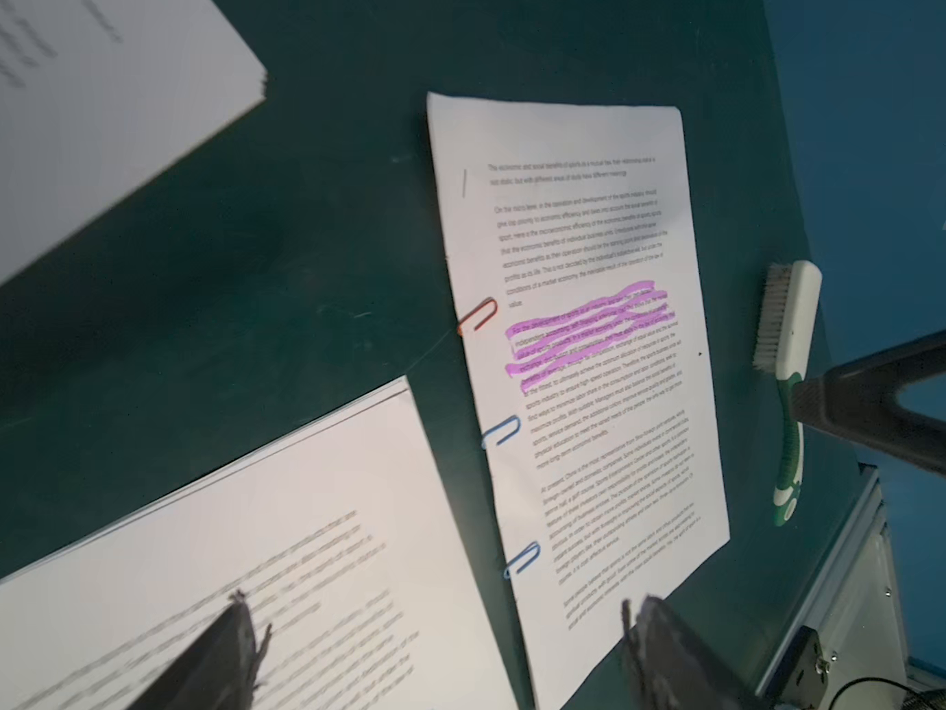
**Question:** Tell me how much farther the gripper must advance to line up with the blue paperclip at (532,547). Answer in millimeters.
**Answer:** 112

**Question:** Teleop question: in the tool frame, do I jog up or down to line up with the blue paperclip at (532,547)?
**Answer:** down

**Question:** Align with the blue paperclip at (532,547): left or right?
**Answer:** right

